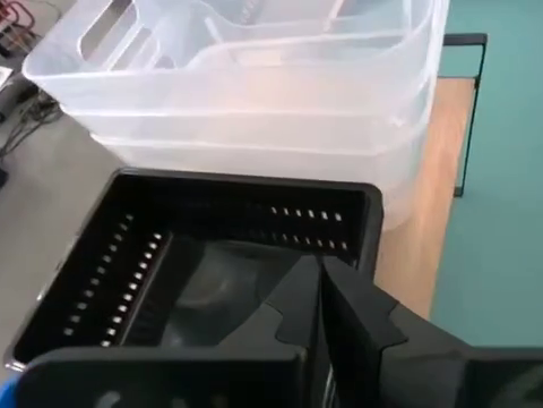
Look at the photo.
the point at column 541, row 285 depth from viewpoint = 299 millimeters
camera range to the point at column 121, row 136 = 199 millimeters
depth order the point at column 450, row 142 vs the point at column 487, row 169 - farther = the point at column 487, row 169
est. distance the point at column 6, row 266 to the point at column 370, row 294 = 2252 millimeters
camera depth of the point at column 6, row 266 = 1861 millimeters
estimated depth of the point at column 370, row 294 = 77 millimeters
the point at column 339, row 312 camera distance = 80 millimeters
